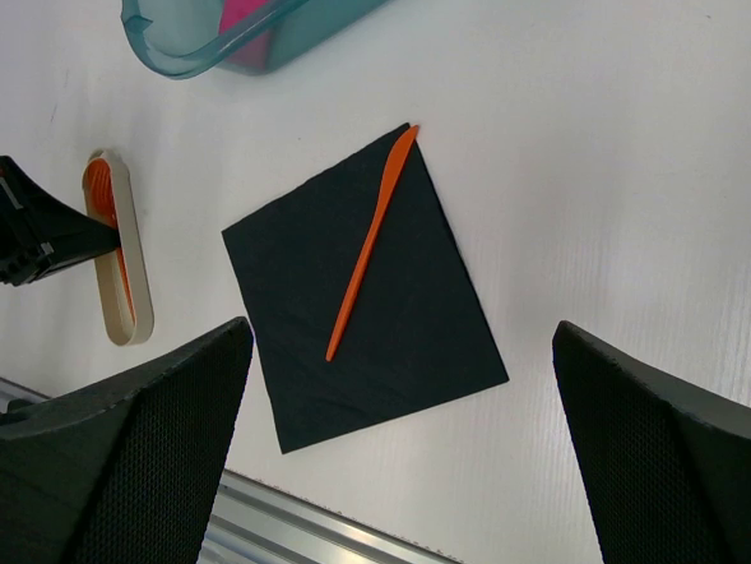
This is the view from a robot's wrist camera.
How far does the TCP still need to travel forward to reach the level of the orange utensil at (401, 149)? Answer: Close to 8.5 in.
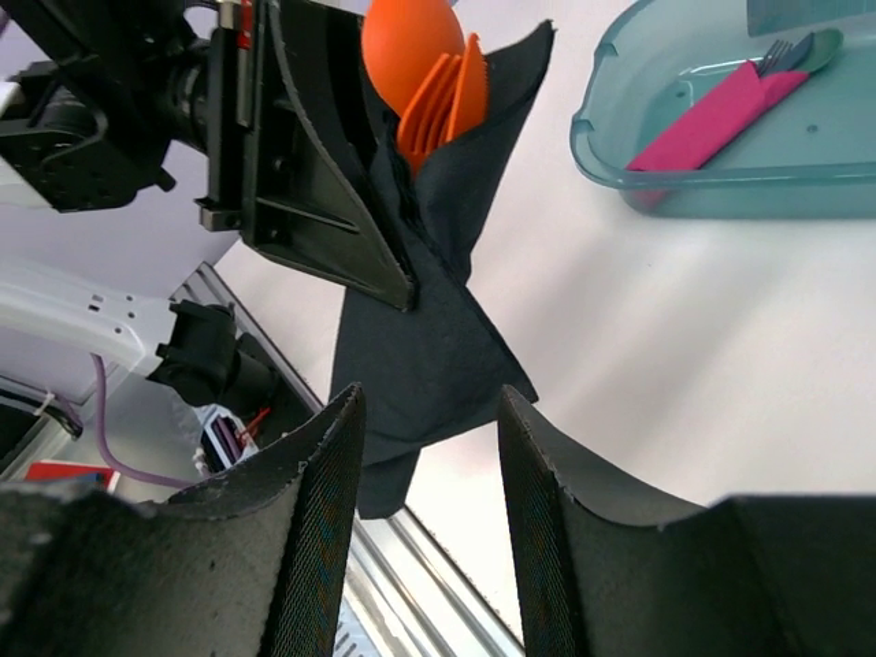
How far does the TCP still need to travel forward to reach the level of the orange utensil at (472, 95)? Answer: Close to 3.3 in.
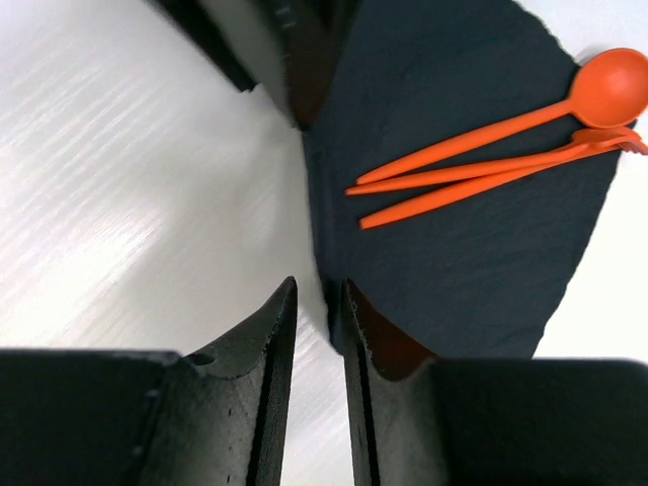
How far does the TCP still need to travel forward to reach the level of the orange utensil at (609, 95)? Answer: Close to 4.8 in.
